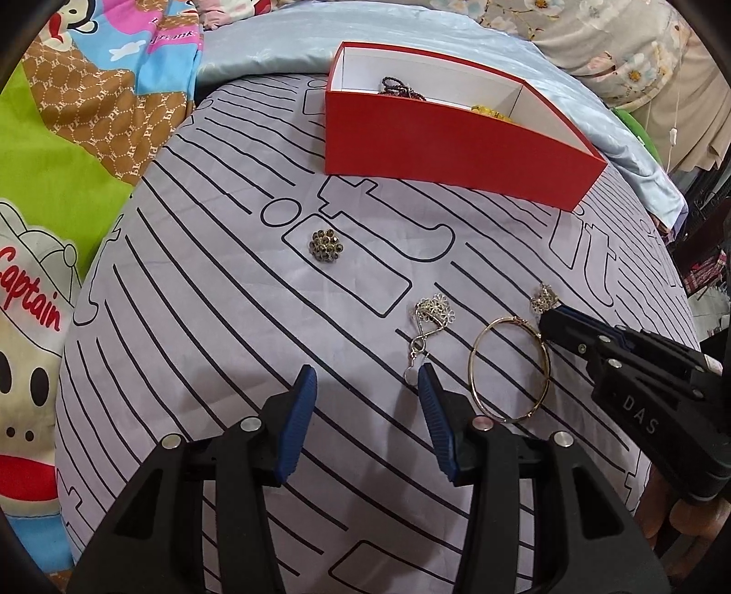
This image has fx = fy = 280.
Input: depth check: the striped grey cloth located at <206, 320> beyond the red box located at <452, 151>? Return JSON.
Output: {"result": false}
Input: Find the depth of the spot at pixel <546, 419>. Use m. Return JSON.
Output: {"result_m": 0.125}
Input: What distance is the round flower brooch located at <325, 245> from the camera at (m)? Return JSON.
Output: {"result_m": 0.147}
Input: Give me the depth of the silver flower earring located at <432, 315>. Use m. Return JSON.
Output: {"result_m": 0.146}
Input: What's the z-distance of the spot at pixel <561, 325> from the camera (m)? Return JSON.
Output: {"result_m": 0.133}
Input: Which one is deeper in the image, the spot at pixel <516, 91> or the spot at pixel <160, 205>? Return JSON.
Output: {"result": "spot at pixel <516, 91>"}
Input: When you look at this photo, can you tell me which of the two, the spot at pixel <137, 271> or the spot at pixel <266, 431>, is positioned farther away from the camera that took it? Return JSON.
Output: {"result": "spot at pixel <137, 271>"}
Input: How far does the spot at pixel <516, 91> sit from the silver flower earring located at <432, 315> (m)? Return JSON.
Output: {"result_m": 0.327}
